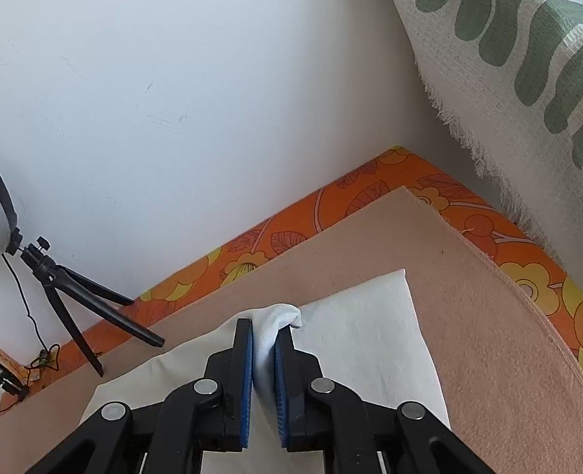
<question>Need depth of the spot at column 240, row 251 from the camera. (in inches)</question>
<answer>Around 15.6 inches.</answer>
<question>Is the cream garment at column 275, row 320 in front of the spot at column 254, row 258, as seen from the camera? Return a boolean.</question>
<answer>true</answer>
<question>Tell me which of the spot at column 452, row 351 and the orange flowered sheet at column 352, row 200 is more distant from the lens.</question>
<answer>It's the orange flowered sheet at column 352, row 200.</answer>
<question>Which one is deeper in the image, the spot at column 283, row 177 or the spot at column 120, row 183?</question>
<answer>I think the spot at column 283, row 177.</answer>
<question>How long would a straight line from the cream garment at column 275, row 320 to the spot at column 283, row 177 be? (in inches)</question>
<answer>They're about 11.7 inches apart.</answer>
